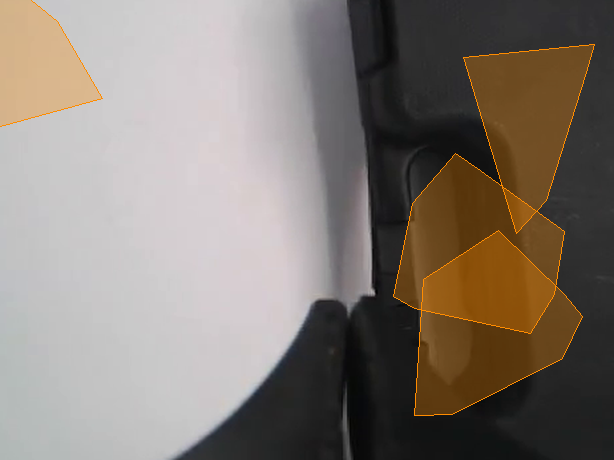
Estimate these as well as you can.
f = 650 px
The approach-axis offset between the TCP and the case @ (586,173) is 13.8 cm.
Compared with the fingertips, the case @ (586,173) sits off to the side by 9.1 cm right.
